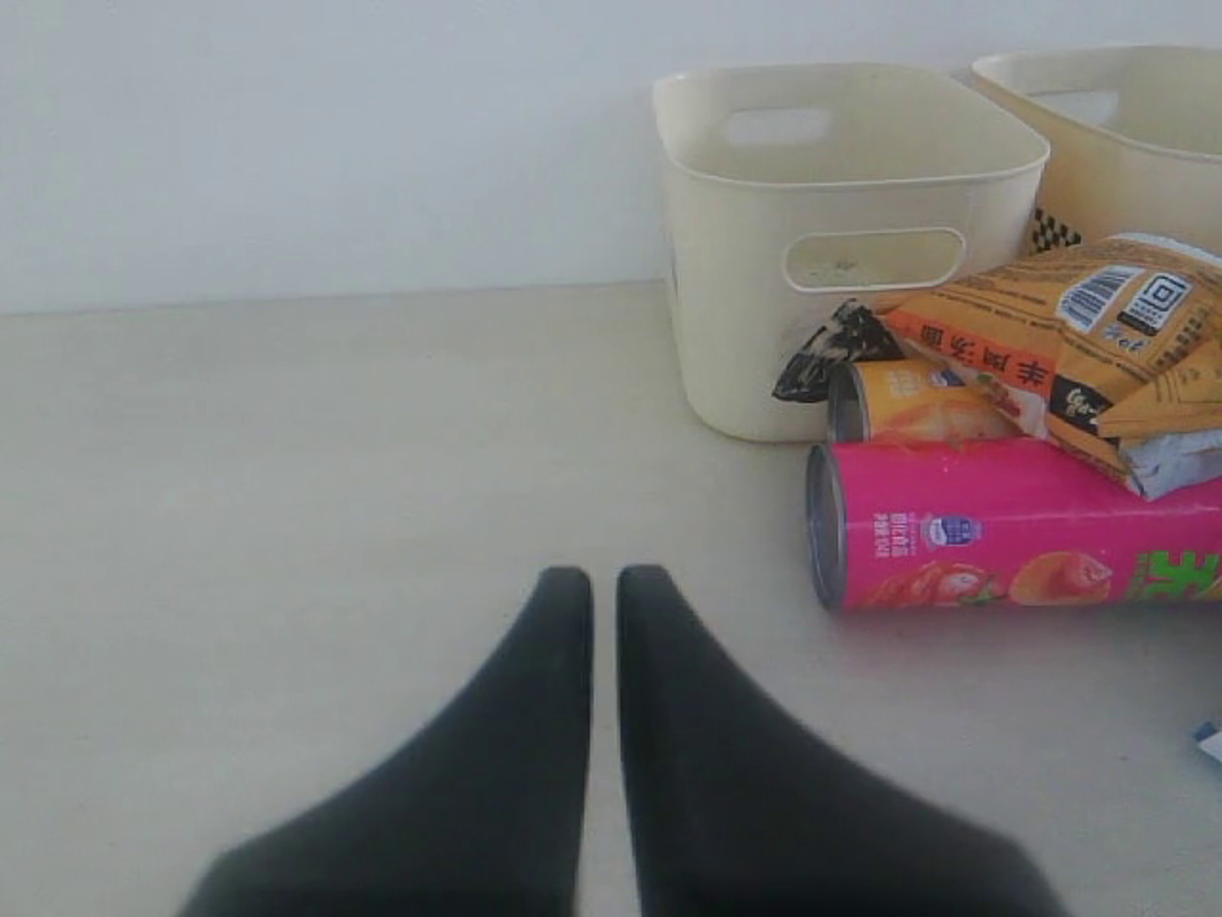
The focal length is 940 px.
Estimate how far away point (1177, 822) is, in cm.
30.2
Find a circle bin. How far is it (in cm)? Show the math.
Position in the image: (829, 186)
Opposite edges: (671, 263), (1023, 233)
Size in pixels = sqrt((1023 - 671)^2 + (263 - 233)^2) = 353 px
Real size ≈ 16.2 cm
Depth = focal length * real size / size in pixels = 940 * 16.2 / 353 = 43.1 cm
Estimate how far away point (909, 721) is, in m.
0.338
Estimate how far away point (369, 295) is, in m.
0.683
